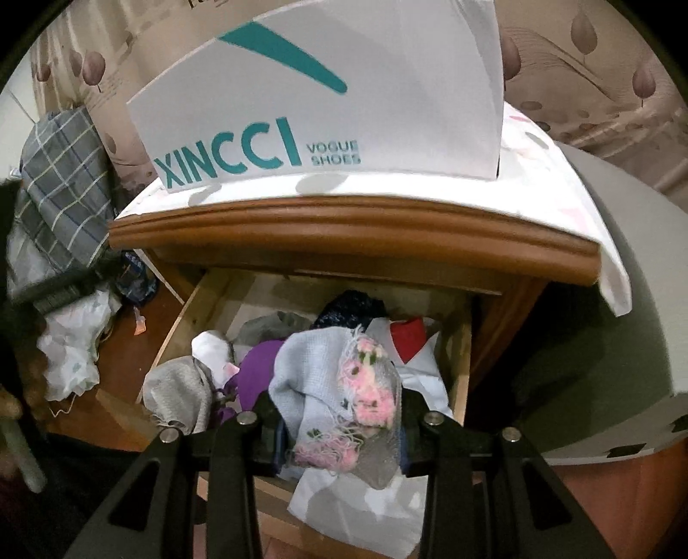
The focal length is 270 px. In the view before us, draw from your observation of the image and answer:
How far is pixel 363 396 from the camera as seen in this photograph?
8.5cm

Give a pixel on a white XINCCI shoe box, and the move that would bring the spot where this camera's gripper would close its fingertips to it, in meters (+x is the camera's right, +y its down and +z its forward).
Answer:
(327, 103), offset (-0.008, -0.147, -0.007)

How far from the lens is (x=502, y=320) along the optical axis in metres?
0.194

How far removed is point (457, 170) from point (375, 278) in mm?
103

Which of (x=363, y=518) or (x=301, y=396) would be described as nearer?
(x=301, y=396)

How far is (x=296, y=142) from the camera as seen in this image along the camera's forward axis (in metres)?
0.146

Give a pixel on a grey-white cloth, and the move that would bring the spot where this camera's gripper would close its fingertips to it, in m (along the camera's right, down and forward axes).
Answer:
(176,391), offset (-0.164, 0.059, 0.087)

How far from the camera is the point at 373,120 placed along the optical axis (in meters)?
0.125

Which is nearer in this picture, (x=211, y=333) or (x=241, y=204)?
(x=241, y=204)

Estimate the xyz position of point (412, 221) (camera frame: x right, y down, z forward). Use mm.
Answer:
(36, -37, 123)

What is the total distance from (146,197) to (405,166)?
28.5 centimetres

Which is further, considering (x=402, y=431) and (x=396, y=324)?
(x=396, y=324)

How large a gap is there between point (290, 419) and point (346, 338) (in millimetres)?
37

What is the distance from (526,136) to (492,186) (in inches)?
6.01

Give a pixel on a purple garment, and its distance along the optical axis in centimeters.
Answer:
(258,366), 24.8 centimeters

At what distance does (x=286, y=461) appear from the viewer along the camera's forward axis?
0.080m

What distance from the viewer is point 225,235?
163 millimetres

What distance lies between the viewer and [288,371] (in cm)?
9.4

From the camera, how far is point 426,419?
7.7cm

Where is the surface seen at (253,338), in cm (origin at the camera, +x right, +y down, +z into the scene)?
(-10.8, 5.2, 31.7)

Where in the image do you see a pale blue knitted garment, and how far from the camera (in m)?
(314, 379), 0.092 m
